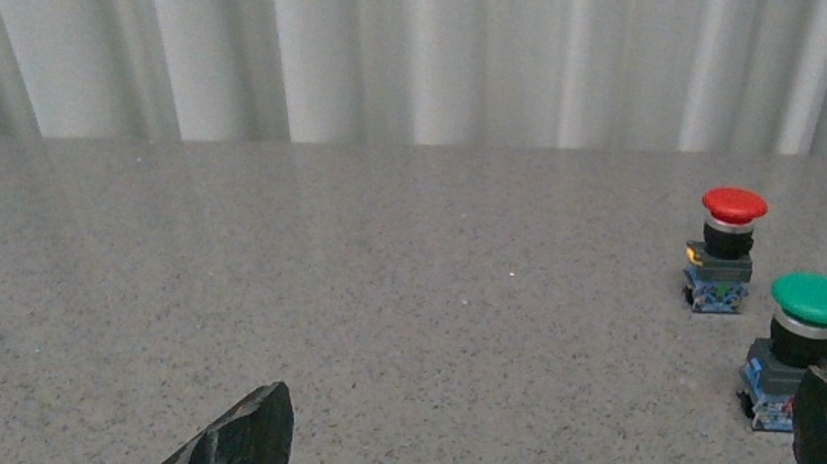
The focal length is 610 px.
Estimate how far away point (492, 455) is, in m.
0.286
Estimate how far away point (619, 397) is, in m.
0.323
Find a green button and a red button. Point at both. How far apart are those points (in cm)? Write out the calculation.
Green button: at (817, 298), depth ≈ 27.8 cm
Red button: at (736, 206), depth ≈ 36.1 cm
Gap across the image ≈ 5.1 cm
Depth gap = 36.1 - 27.8 = 8.3 cm
Total distance = √(gap across the image² + depth gap²) = √(5.1² + 8.3²) = 9.7 cm
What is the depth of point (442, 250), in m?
0.465
